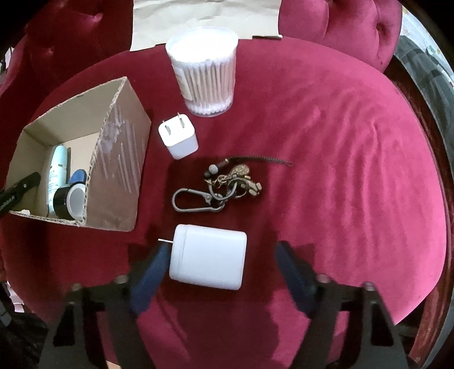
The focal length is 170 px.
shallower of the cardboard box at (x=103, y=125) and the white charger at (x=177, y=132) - the cardboard box
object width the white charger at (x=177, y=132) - 2.8 cm
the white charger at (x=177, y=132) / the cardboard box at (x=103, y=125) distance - 6.3 cm
